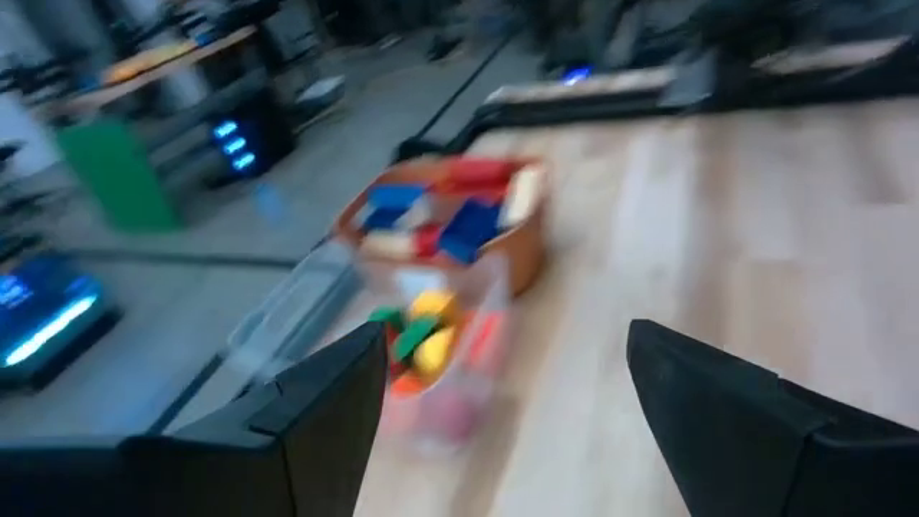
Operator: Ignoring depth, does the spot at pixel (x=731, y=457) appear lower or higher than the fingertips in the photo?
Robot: lower
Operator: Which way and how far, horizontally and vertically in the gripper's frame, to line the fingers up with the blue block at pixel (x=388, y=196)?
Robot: 9.4 centimeters to the left, 5.0 centimeters down
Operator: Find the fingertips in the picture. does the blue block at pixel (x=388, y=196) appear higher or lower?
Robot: higher
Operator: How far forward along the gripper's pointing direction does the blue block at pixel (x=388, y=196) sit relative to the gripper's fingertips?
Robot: 40.7 centimeters
